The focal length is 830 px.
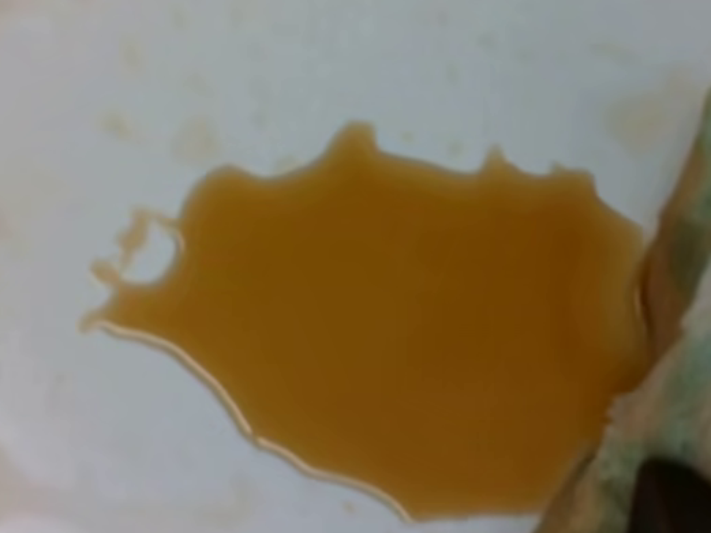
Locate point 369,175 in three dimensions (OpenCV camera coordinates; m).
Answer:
(0.002, -0.015, 0.138)

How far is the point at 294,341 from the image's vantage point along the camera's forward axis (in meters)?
0.140

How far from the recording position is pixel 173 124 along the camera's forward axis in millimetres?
135

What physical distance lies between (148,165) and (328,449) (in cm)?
5.6

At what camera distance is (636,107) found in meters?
0.139

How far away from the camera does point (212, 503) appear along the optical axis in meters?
0.141

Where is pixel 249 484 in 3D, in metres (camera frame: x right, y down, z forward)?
(-0.018, 0.037, 0.141)

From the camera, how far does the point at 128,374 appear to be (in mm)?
139

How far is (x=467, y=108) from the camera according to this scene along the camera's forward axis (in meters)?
0.138

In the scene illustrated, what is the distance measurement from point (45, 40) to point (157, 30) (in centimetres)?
1.8

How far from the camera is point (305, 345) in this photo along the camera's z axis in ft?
0.459

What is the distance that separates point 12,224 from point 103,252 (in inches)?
0.59

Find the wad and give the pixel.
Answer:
(708,408)

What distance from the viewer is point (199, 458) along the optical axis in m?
0.140

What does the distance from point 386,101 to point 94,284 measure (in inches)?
2.23
